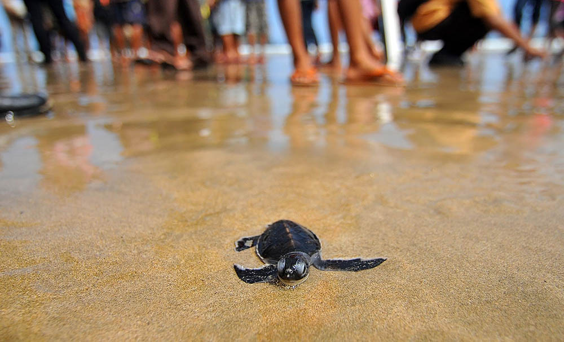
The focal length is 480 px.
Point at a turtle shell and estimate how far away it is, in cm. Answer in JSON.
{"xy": [286, 241], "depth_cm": 29.4}
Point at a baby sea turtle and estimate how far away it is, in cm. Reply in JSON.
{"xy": [292, 255], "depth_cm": 28.1}
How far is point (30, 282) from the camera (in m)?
0.28
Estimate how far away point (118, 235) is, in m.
0.31
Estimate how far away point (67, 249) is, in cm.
29.9
